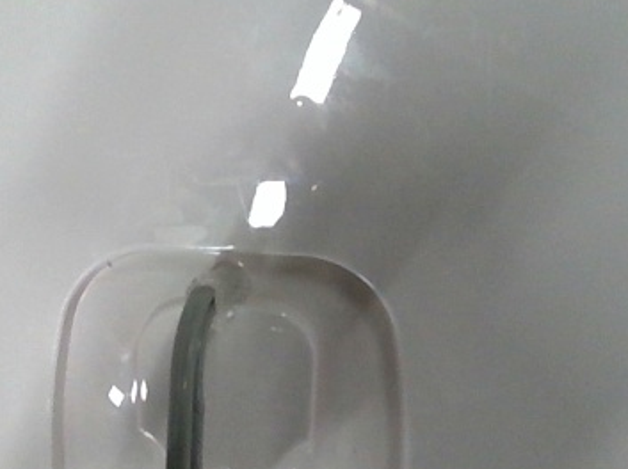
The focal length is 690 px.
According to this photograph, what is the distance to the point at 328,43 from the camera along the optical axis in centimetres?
17.5

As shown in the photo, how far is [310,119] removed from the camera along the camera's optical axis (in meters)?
0.18

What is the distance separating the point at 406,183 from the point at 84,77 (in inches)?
3.39

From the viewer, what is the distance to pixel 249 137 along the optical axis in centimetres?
17.7

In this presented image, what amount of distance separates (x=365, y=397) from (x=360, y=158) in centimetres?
6.4

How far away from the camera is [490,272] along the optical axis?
18.6 centimetres

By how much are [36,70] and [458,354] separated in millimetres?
133

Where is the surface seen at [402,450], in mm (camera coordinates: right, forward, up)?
(24, 191, -59)

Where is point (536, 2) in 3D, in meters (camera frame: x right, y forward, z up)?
(0.052, 0.175, 0.055)

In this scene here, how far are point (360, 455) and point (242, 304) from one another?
5.3 cm

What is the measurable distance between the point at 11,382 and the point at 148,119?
8.2 cm

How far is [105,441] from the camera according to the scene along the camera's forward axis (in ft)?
0.60

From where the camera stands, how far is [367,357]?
0.615 feet

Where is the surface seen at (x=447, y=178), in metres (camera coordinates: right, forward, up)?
(0.033, 0.182, 0.014)

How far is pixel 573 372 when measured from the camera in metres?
0.19

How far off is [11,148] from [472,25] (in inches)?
4.72

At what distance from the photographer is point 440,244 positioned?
18.5 centimetres

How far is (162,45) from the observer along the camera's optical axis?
0.17m
